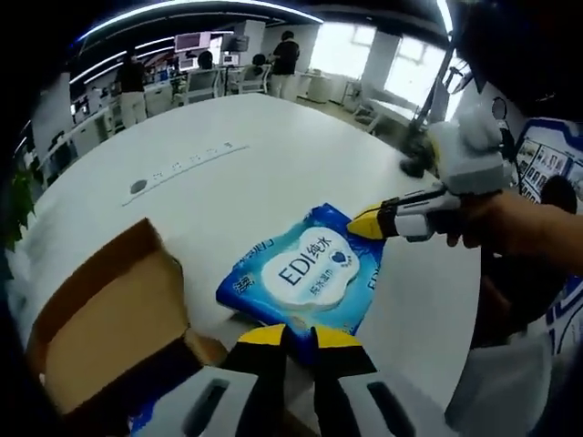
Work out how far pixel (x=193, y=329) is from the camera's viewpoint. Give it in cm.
15.3 cm.

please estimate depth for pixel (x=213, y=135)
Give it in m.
0.400 m.

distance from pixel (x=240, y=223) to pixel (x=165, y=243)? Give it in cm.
10.8 cm.

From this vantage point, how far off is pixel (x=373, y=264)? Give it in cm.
19.3 cm.

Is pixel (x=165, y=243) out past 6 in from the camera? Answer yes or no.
Yes.

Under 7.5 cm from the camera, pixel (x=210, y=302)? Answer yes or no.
No.

